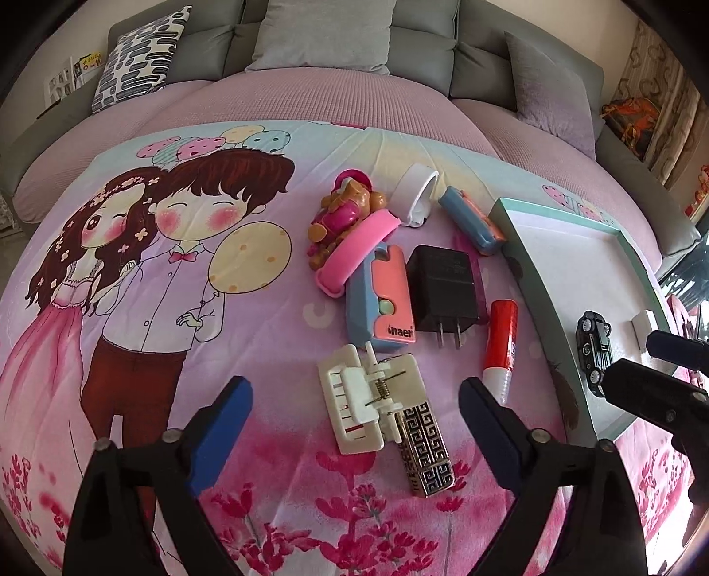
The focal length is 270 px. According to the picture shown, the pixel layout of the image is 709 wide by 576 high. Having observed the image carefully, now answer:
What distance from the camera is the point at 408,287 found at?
17.4 centimetres

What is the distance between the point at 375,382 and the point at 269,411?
0.210 feet

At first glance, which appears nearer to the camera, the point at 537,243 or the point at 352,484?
the point at 352,484

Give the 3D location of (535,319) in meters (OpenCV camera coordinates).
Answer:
(0.144, 0.012, 0.181)

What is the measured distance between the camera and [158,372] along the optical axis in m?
0.131

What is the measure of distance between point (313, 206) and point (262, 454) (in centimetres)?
18.5

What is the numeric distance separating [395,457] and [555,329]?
5.56 inches

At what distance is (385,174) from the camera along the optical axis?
0.829 feet

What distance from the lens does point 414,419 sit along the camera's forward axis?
0.129m

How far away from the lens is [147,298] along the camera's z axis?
0.154m

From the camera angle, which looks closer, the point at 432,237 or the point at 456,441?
the point at 456,441

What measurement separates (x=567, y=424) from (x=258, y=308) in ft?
0.760

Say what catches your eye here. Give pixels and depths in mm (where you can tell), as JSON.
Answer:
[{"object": "grey sofa", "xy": [332, 93], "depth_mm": 404}, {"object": "patterned gold lighter", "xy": [425, 447], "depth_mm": 121}, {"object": "cartoon blanket", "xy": [154, 266], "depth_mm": 168}, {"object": "blue-and-orange case", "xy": [471, 223], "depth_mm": 199}, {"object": "pink bracelet", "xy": [354, 250]}, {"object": "bear toy", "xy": [341, 213], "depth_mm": 171}]

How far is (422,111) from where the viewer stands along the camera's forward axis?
1.351 ft

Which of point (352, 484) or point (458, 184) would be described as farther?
point (458, 184)

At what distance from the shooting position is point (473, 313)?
6.19 inches

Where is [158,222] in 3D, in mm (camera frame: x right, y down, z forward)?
(-172, -73, 187)

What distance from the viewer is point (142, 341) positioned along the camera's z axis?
13.8cm
